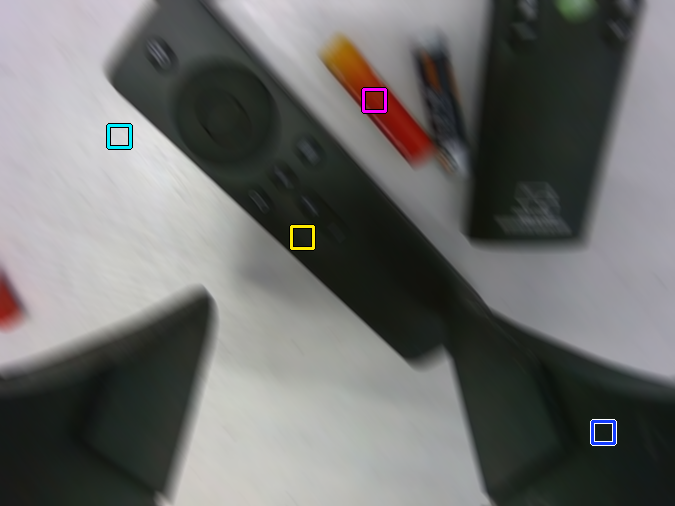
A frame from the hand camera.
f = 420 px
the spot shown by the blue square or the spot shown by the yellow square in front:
the spot shown by the blue square
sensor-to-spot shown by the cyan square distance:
14.4 cm
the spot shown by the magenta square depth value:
12.4 cm
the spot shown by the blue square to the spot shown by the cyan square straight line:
15.7 cm
